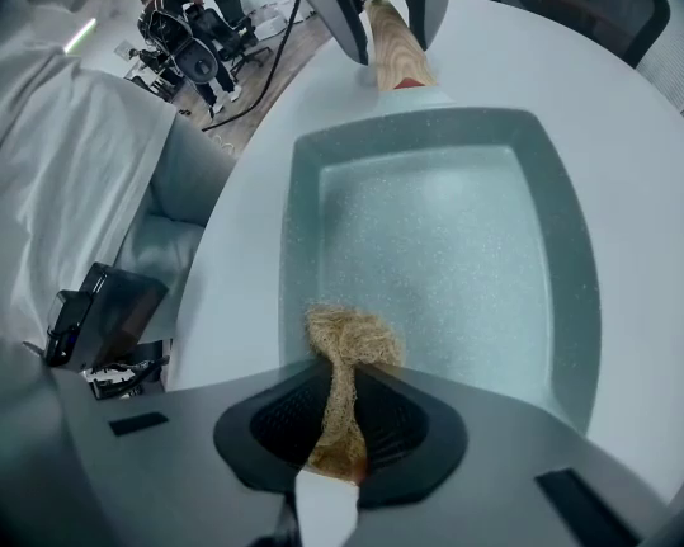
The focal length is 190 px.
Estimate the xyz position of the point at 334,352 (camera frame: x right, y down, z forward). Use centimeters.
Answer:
(-0.5, 4.7, 11.0)

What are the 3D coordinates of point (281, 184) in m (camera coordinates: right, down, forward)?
(-0.053, -0.077, 0.154)

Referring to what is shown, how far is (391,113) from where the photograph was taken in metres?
0.090

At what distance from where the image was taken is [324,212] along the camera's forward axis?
13.1cm

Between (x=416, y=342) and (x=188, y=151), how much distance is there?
37.6 centimetres

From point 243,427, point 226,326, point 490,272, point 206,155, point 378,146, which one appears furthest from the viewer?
point 206,155

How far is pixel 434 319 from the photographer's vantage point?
0.100m

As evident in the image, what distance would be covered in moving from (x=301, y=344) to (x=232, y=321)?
0.073 meters

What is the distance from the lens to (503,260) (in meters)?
0.091

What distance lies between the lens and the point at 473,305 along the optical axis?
9.4 centimetres

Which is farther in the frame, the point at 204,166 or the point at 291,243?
the point at 204,166

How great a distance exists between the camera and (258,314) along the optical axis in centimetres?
14.1

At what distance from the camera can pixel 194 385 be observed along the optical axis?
156 millimetres

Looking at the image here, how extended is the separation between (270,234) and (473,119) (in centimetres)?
16.3

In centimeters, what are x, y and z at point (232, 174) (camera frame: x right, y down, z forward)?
(-12.1, -10.8, 18.2)

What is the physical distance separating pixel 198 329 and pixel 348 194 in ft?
0.614

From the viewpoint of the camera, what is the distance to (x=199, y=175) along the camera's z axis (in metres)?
0.251

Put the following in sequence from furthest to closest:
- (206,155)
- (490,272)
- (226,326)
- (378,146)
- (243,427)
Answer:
1. (206,155)
2. (226,326)
3. (378,146)
4. (490,272)
5. (243,427)

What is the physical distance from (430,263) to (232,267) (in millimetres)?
157

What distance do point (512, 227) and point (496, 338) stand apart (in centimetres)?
6.6

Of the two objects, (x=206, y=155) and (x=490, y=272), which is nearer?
(x=490, y=272)

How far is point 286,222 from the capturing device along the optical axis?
10.4cm
